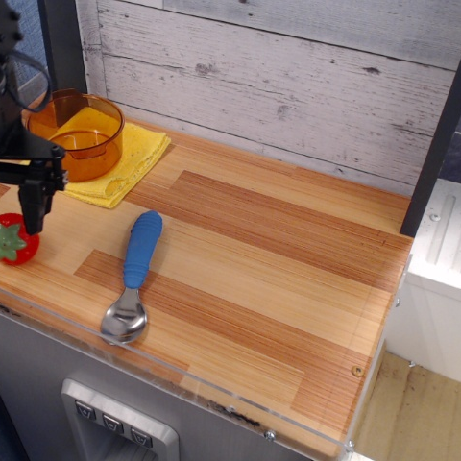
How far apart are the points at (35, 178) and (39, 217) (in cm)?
3.1
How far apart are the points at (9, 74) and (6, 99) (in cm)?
1.5
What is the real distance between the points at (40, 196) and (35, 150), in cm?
2.9
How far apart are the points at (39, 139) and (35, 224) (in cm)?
5.7
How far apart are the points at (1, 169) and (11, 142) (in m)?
0.020
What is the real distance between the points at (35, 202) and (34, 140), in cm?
3.9
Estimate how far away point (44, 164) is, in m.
0.367
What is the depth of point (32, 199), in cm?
37.0
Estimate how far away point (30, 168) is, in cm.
36.4
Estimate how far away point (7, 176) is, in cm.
37.2
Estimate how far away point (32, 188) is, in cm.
36.4
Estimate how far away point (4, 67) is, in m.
0.343
